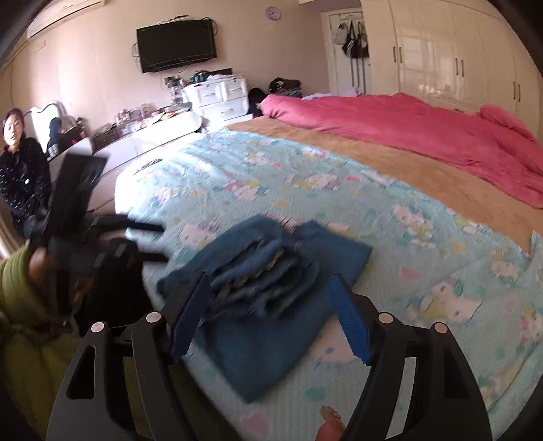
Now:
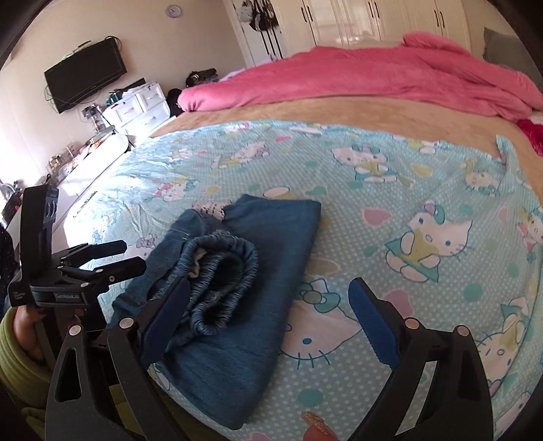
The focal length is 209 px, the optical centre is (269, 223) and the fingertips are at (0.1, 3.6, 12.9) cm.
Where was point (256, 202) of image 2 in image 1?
[320, 231]
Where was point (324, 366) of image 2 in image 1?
[336, 373]
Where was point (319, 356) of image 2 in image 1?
[335, 365]
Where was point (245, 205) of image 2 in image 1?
[312, 230]
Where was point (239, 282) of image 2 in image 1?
[295, 287]
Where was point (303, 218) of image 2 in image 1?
[354, 258]
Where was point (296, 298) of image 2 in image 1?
[332, 316]
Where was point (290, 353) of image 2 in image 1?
[313, 356]
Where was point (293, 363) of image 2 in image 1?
[312, 364]
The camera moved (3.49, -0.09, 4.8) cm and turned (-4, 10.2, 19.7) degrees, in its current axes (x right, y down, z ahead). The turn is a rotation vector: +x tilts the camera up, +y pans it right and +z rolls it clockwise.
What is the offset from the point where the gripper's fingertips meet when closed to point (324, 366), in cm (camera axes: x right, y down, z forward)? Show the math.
Same point in image 1: (336, 373)
Lens distortion: noticeable, but triangulation still works here
Without the rotation = (336, 373) rotated by (4, -10.2, -19.7) degrees = (335, 323)
Shift in y = 323 - 366 = -43 px
Pixels from centre = 323 - 223 = 100 px
Depth = (focal length * move down - pixels from centre * move ahead) / shift = (209 * (-0.09) - 100 * 4.8) / (-43) = (-18.81 - 480) / (-43) = -498.81 / (-43) = 11.6 cm
Right of the camera ~ 3.9 cm
Down from the camera ~ 10.0 cm
From the fingertips = (right, down, depth) - fingertips = (3.9, 10.0, 11.6) - (0.1, 3.6, 12.9) = (3.8, 6.4, -1.3) cm
Would closing now pinch that exact spot? no
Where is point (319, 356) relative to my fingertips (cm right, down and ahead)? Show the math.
Same point in image 1: (335, 365)
Lens distortion: too large to triangulate
Depth ~ 13.2 cm
Right of the camera ~ 3.8 cm
Down from the camera ~ 10.2 cm
From the fingertips = (right, down, depth) - fingertips = (3.8, 10.2, 13.2) - (0.1, 3.6, 12.9) = (3.7, 6.6, 0.3) cm
Would closing now pinch that exact spot? no
